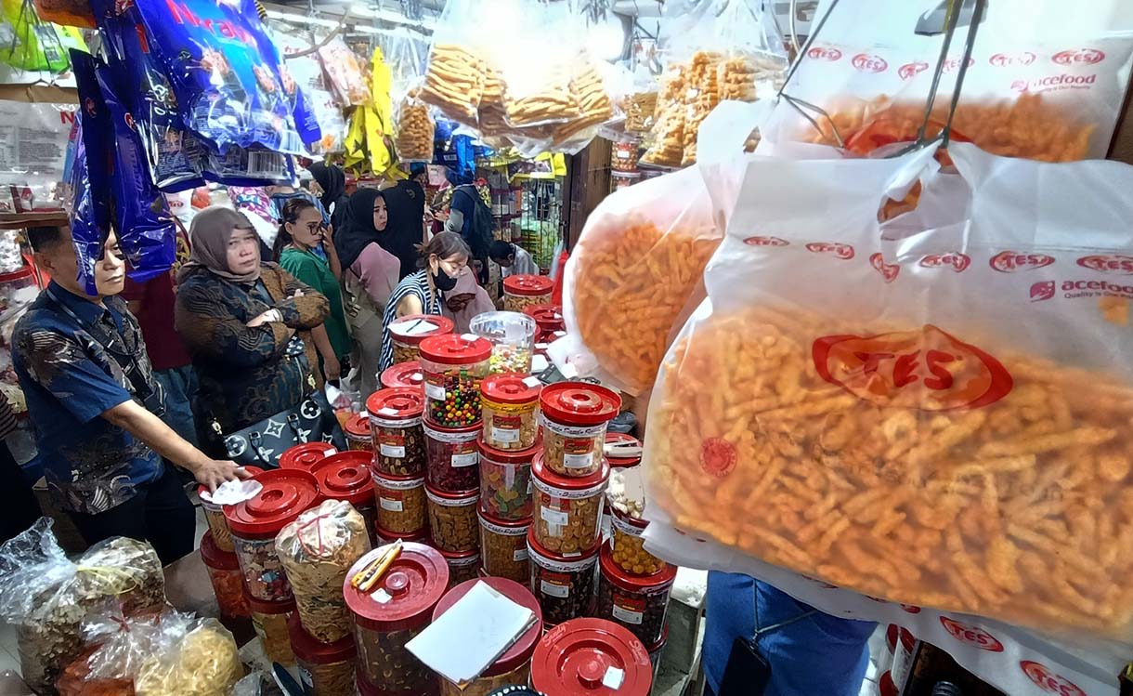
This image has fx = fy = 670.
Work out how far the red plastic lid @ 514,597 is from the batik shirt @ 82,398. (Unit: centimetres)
It comes to 127.9 cm.

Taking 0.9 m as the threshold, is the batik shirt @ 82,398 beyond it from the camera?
yep

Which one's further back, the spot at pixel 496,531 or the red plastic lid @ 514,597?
the spot at pixel 496,531

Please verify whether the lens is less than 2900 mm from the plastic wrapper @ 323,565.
yep

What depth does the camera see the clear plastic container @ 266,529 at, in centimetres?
134.8 cm from the camera.

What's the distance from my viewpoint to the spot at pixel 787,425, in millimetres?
It's about 715 mm away.

